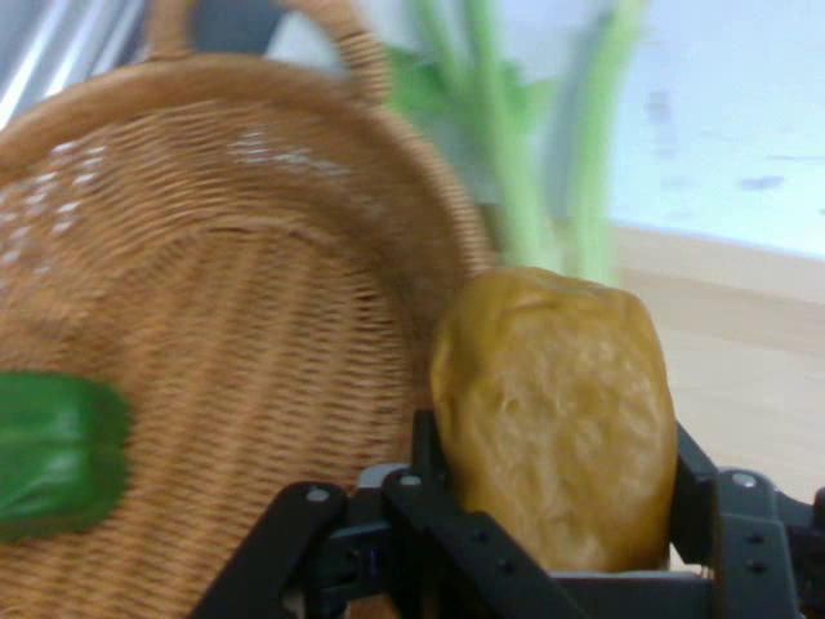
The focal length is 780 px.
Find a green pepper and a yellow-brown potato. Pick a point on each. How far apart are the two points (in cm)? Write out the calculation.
Green pepper: pixel (65, 424), depth ≈ 30.5 cm
Yellow-brown potato: pixel (554, 405), depth ≈ 14.9 cm
Difference in the image plane ≈ 16.4 cm
Depth difference = 30.5 - 14.9 = 15.6 cm
Total distance = √(difference in the image plane² + depth difference²) = √(16.4² + 15.6²) = 22.6 cm
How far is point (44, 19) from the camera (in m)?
0.439
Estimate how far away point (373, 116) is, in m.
0.324
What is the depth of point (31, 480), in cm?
29.5
